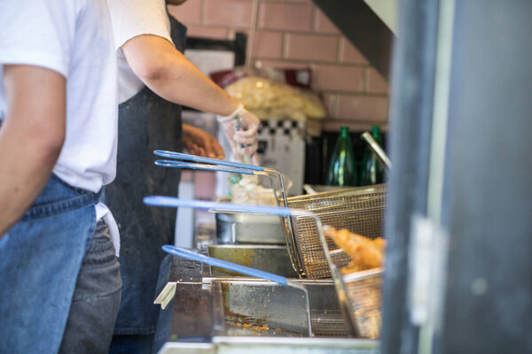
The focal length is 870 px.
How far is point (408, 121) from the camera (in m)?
1.13
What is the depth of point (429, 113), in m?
1.12
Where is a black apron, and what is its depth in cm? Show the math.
Location: (129, 196)
Endpoints: (134, 332), (171, 19)
Apparent span = √((171 − 134)² + (332 − 19)²) = 315 px
Physical span ≈ 76.9 cm
Depth = focal length × physical span ÷ apparent span = 870 × 76.9 ÷ 315 = 212.4 cm
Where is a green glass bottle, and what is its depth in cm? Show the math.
Location: (342, 162)
Endpoints: (341, 185), (344, 126)
Apparent span = √((344 − 341)² + (185 − 126)²) = 59 px
Physical span ≈ 18.2 cm
Depth = focal length × physical span ÷ apparent span = 870 × 18.2 ÷ 59 = 268.4 cm
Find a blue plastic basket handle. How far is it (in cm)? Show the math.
Location: (216, 206)
Endpoints: (144, 199), (293, 211)
Apparent span = √((293 − 144)² + (211 − 199)²) = 149 px
Physical span ≈ 21.9 cm
Depth = focal length × physical span ÷ apparent span = 870 × 21.9 ÷ 149 = 127.9 cm
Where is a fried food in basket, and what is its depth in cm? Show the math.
Location: (358, 250)
Endpoints: (324, 230), (381, 263)
Apparent span = √((381 − 324)² + (263 − 230)²) = 66 px
Physical span ≈ 10.7 cm
Depth = focal length × physical span ÷ apparent span = 870 × 10.7 ÷ 66 = 141.0 cm
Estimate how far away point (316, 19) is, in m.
3.04
